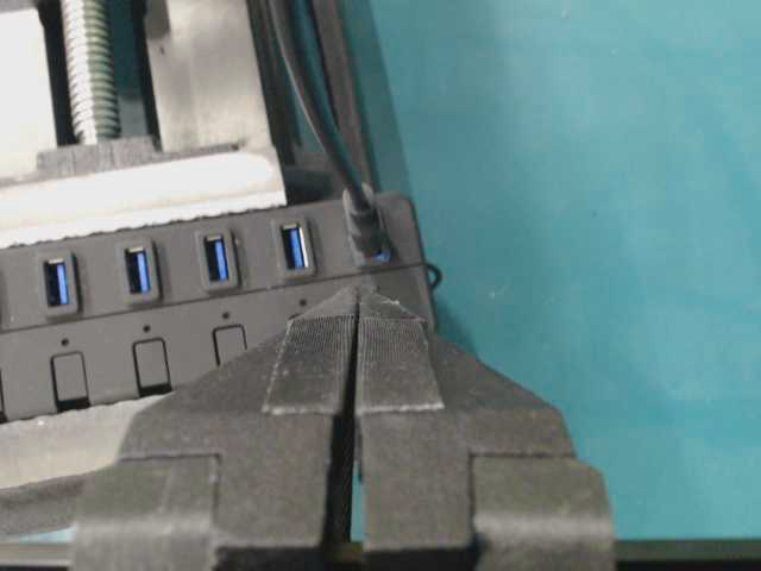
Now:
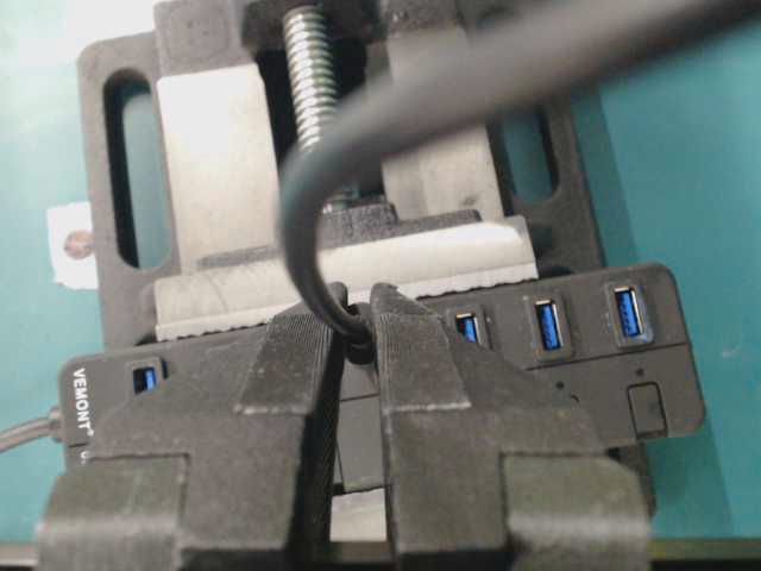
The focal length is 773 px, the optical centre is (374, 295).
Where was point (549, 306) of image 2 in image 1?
[296, 230]
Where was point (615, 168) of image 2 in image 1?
[395, 123]
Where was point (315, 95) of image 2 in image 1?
[85, 34]
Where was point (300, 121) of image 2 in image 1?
[70, 59]
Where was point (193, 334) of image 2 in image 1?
out of view
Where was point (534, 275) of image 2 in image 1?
[282, 202]
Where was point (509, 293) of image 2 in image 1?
[258, 218]
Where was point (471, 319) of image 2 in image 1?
[220, 242]
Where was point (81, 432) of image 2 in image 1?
out of view
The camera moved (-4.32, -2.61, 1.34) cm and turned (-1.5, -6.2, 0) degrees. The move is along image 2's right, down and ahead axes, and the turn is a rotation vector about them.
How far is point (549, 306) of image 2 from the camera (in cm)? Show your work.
Same point in image 1: (296, 230)
Lens distortion: small
With the camera's turn undone = (296, 230) rotated by (1.5, 6.2, 0) degrees = (380, 210)
Parallax in x = 380 - 549 = -169 px
Pixels from centre = 380 - 374 = 6 px
Depth = (focal length * move right - pixels from centre * move ahead) / parallax = (773 * (-4.32) - 6 * 1.34) / (-169) = (-3339.36 - 8.04) / (-169) = -3347.4 / (-169) = 19.8 cm
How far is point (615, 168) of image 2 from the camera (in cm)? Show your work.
Same point in image 1: (395, 123)
Lens distortion: small
With the camera's turn undone = (395, 123) rotated by (1.5, 6.2, 0) degrees = (480, 100)
Parallax in x = 480 - 615 = -135 px
Pixels from centre = 480 - 374 = 106 px
Depth = (focal length * move right - pixels from centre * move ahead) / parallax = (773 * (-4.32) - 106 * 1.34) / (-135) = (-3339.36 - 142.04) / (-135) = -3481.4 / (-135) = 25.8 cm
